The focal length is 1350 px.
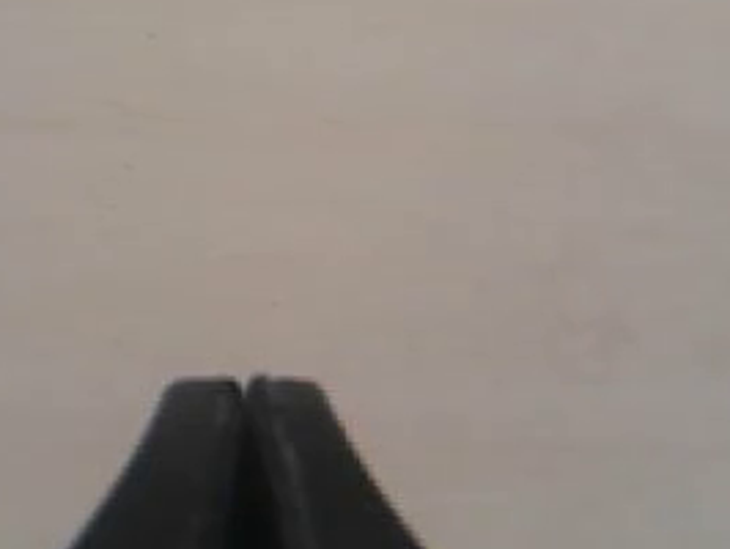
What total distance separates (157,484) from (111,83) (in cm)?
36.3

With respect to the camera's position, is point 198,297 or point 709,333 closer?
point 198,297

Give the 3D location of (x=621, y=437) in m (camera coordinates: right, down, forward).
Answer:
(0.067, 0.042, 0.375)

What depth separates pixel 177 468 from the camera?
0.098 metres

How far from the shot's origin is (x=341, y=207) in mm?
422

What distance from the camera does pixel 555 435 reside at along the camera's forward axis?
0.371m

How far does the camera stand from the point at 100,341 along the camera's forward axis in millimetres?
358

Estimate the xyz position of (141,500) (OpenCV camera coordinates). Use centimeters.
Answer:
(-1.5, 1.5, 9.4)

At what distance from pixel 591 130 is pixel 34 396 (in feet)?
0.759

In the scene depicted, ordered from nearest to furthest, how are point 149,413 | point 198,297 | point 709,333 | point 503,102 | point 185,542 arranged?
point 185,542 < point 149,413 < point 198,297 < point 709,333 < point 503,102

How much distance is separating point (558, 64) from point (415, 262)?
0.140 meters

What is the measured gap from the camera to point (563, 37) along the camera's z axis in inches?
20.74

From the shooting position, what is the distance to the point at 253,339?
371 mm

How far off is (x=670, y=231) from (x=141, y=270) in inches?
6.91

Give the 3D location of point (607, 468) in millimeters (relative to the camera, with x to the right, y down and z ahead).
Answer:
(62, 49, 367)

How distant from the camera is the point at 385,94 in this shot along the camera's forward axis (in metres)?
0.474

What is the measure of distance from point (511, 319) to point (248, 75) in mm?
132

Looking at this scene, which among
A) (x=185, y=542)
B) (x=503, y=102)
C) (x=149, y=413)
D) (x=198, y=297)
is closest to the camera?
(x=185, y=542)

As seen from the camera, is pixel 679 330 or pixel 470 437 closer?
pixel 470 437

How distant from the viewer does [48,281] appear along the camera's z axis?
37.1cm

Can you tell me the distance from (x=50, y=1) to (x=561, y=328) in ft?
0.710

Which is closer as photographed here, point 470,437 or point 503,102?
point 470,437

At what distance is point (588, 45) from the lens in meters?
0.527
